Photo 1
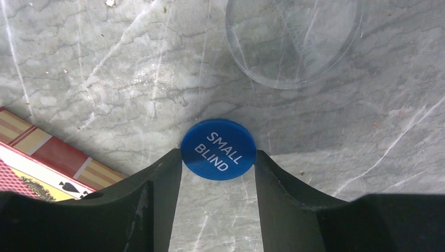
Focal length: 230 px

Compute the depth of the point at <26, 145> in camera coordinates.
13.5 centimeters

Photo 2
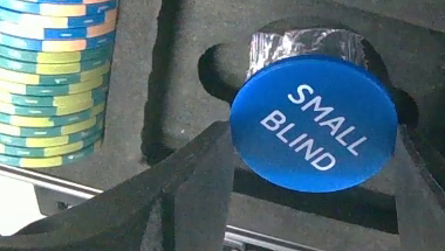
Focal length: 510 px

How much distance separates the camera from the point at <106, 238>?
7.2 centimeters

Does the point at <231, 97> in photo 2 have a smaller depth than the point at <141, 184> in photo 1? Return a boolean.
False

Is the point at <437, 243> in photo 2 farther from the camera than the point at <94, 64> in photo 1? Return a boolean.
False

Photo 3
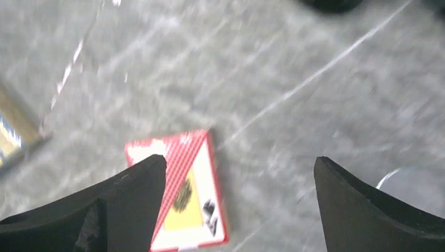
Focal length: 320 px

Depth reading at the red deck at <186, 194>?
25.0 centimeters

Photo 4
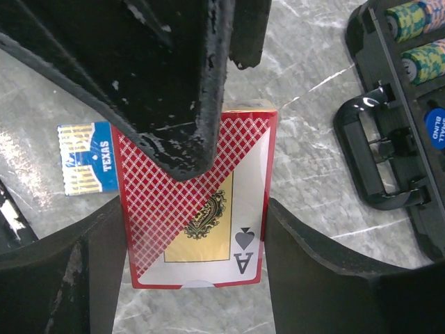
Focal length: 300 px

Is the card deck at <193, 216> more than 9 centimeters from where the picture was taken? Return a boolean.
True

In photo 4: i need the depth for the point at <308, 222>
35.7 centimeters

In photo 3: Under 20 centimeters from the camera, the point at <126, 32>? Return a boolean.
False

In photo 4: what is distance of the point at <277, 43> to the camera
35.7 centimeters

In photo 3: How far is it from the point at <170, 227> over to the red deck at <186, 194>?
3.0 centimeters

